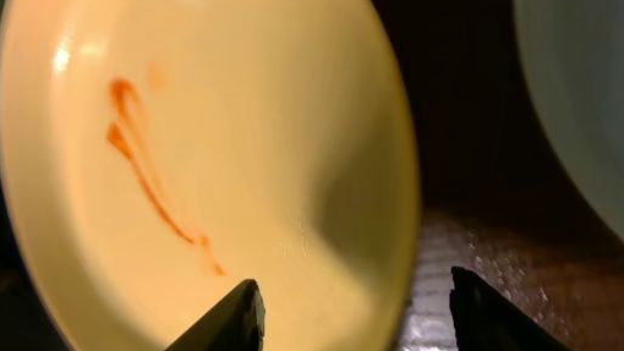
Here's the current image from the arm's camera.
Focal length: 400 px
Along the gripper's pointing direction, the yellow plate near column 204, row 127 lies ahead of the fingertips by 6.1 cm.
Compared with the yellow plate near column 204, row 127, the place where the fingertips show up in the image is lower.
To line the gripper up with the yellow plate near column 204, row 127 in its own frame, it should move 5.1 cm to the left and 2.4 cm up.
